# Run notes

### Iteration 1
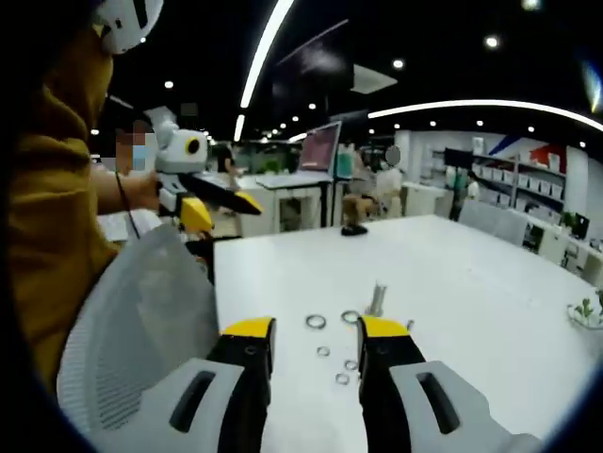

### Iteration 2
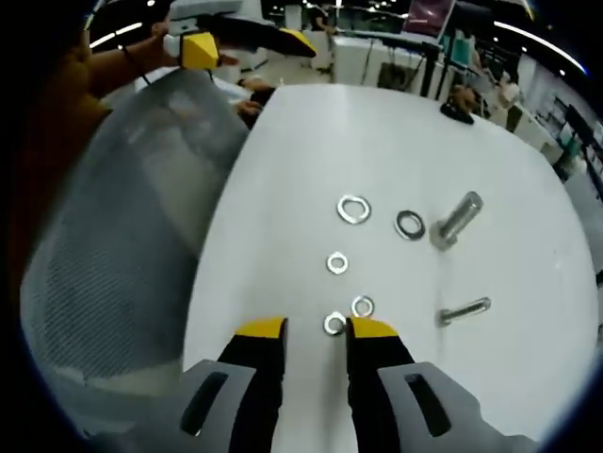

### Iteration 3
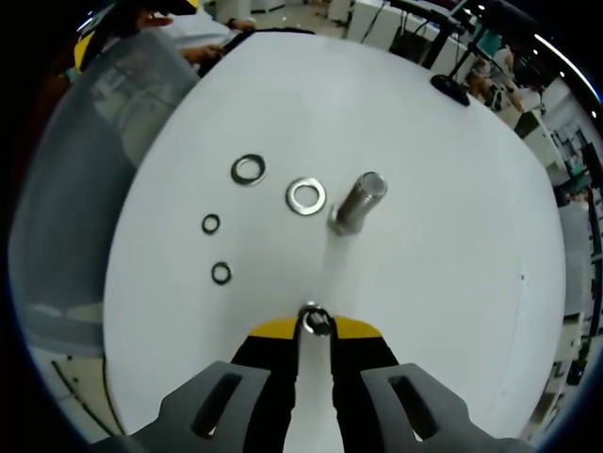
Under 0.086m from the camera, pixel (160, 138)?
no

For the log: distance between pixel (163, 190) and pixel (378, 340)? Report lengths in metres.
In the real scene, pixel (163, 190) and pixel (378, 340) are separated by 0.224m, point to point.

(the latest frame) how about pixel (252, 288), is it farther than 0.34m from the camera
no

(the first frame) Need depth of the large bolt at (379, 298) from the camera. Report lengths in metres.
The range from the camera to the large bolt at (379, 298) is 0.287m.

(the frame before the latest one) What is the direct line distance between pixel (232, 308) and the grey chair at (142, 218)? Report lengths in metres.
Taking depth into account, pixel (232, 308) and the grey chair at (142, 218) are 0.125m apart.

